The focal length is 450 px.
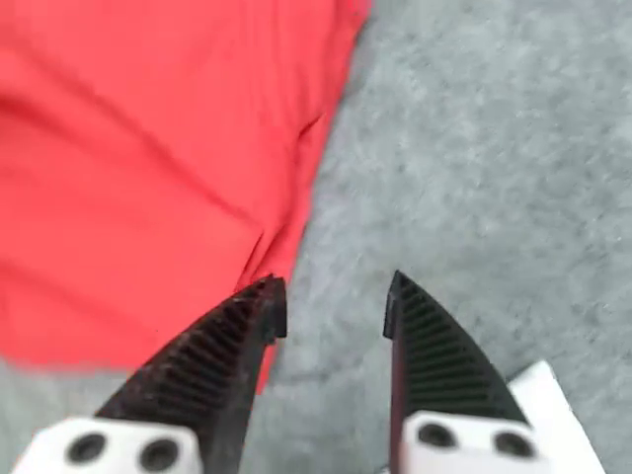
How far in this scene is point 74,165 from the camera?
0.168 meters

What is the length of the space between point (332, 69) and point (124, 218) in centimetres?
9.9

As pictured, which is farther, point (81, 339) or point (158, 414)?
point (81, 339)

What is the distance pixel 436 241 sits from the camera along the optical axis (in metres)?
0.195

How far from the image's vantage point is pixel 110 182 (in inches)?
6.73

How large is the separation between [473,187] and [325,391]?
0.113 m

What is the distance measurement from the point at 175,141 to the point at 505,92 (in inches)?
5.18

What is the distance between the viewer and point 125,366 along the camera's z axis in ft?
0.633

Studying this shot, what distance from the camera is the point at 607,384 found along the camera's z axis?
23.0 cm

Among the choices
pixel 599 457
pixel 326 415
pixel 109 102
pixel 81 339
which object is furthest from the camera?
pixel 599 457

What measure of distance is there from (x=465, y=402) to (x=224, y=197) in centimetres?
12.1

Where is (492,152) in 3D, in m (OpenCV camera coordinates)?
(0.075, -0.033, 0.187)

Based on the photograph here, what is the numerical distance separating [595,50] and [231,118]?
14.8 cm

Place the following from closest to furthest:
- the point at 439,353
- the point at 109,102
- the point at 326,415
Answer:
1. the point at 439,353
2. the point at 109,102
3. the point at 326,415

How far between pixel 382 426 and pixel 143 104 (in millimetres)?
179

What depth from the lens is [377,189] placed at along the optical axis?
0.609ft

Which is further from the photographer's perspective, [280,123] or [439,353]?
[280,123]

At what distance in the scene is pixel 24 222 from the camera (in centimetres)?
17.1

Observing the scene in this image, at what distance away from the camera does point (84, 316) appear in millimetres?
185

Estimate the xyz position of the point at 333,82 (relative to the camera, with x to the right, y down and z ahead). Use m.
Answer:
(0.009, -0.057, 0.172)

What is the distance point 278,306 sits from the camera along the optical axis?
12.8cm

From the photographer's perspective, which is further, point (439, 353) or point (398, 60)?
point (398, 60)

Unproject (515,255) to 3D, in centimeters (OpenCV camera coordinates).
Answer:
(9.2, 1.1, 20.2)
